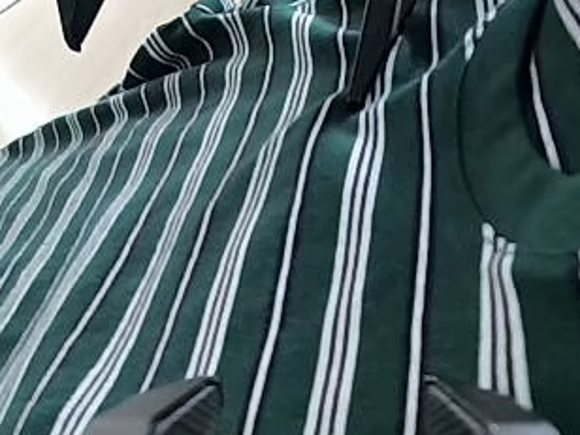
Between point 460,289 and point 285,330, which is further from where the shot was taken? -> Point 285,330
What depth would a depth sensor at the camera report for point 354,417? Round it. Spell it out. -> Thirteen centimetres
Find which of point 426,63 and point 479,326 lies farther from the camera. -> Point 426,63
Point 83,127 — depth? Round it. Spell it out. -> Thirty-six centimetres
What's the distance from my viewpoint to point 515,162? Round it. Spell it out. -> Fifteen centimetres
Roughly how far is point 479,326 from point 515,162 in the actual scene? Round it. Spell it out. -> Five centimetres
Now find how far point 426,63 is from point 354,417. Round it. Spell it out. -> Fourteen centimetres
